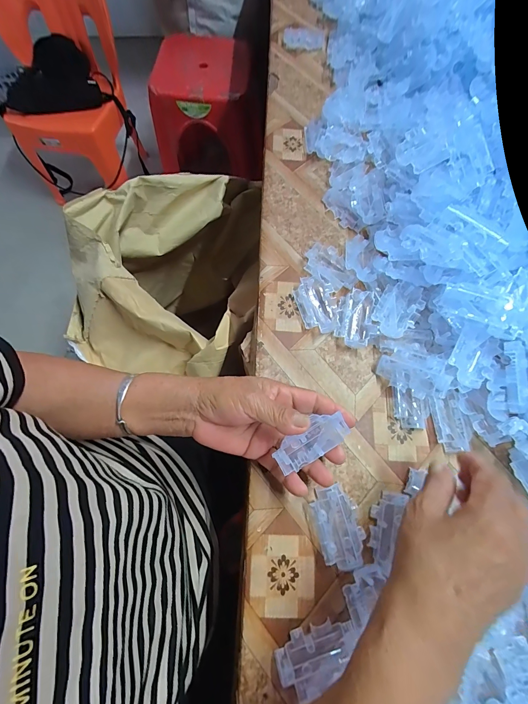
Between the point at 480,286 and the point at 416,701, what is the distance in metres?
0.317

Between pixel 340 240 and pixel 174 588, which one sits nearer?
pixel 174 588

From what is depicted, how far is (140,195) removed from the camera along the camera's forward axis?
580 millimetres

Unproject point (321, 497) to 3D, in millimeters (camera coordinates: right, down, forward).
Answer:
(54, 137, 287)

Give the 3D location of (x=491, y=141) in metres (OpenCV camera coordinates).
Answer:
(0.256, -0.236, 0.344)

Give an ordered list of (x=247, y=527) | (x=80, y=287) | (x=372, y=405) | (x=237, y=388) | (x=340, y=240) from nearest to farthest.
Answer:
(x=237, y=388)
(x=247, y=527)
(x=372, y=405)
(x=340, y=240)
(x=80, y=287)

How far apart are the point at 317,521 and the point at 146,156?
5.591ft

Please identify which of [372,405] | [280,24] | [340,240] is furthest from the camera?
[280,24]

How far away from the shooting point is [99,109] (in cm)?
120.0

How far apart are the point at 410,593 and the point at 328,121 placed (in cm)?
53.2

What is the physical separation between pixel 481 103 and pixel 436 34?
16.4 cm

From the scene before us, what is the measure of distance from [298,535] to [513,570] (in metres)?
0.160

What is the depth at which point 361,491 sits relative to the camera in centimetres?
29.8

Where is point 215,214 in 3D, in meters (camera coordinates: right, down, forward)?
(-0.105, -0.294, 0.658)

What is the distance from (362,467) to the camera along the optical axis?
1.001 feet

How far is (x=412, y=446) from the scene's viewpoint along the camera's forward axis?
314 mm

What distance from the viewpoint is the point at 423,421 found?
0.313m

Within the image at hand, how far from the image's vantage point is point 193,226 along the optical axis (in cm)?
66.0

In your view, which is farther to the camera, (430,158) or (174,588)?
(430,158)

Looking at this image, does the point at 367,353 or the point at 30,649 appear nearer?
the point at 30,649

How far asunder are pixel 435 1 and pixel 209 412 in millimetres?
635

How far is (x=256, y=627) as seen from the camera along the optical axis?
0.260m

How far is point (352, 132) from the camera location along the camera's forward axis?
1.456 feet
